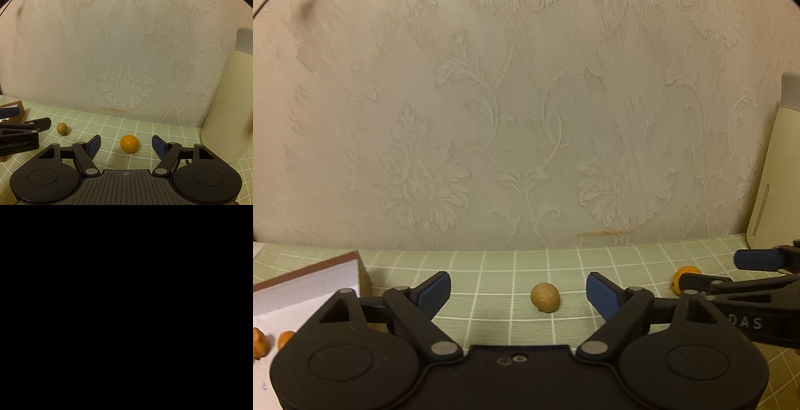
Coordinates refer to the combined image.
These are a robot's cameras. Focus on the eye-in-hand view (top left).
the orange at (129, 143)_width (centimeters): 3.5
